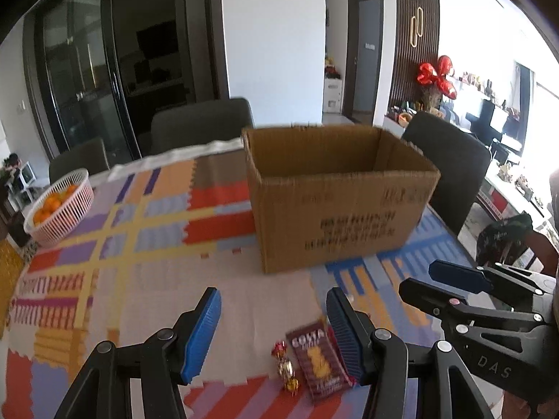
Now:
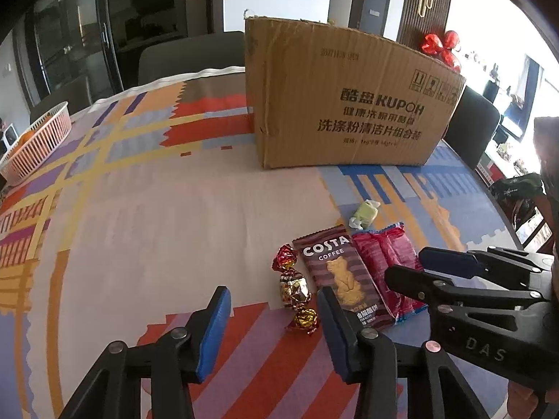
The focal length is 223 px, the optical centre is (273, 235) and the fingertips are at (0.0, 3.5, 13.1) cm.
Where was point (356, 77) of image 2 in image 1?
[332, 209]
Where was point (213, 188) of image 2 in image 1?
[229, 291]
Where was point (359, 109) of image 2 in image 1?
[337, 229]
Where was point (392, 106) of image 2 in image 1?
[365, 219]
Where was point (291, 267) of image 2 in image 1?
[283, 355]
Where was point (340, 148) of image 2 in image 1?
[324, 254]
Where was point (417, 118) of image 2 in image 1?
[389, 221]
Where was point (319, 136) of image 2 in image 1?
[306, 252]
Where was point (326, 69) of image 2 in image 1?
[307, 210]
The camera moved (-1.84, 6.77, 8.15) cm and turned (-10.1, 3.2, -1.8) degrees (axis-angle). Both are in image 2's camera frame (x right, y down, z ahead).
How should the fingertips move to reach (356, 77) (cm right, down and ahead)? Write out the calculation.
Same point in image 1: (332, 209)
Lens distortion: too large to triangulate
Estimated depth ≈ 14.2 cm
Right of the camera ≈ 6.9 cm
Down from the camera ≈ -13.3 cm
Offset = (right, down, depth) - fingertips = (6.9, -13.3, 14.2) - (0.0, 3.5, 13.1) = (6.9, -16.8, 1.1) cm
Between the fingers? no
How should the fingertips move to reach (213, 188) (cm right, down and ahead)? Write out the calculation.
Same point in image 1: (229, 291)
Lens distortion: too large to triangulate
Estimated depth ≈ 21.1 cm
Right of the camera ≈ -5.9 cm
Down from the camera ≈ -4.7 cm
Offset = (right, down, depth) - fingertips = (-5.9, -4.7, 21.1) - (0.0, 3.5, 13.1) = (-5.9, -8.2, 8.0) cm
Between the fingers? no
